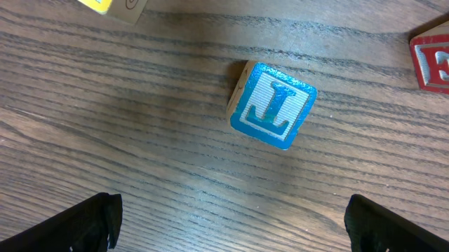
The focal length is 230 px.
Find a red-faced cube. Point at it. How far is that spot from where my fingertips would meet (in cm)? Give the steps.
Where the fingertips would meet: at (222, 207), depth ≈ 9.5 cm
Red-faced cube: at (431, 63), depth ≈ 11.0 cm
Ahead = object depth - fingertip depth = 11.0 - 9.5 = 1.5 cm
Right of the fingertips ≈ 10.1 cm
Down from the fingertips ≈ -6.5 cm
Total distance = √(ahead² + right² + down²) = √(1.5² + 10.1² + (-6.5)²) = 12.1 cm
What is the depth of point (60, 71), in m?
0.119
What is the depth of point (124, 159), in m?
0.134
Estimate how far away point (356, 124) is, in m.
0.129
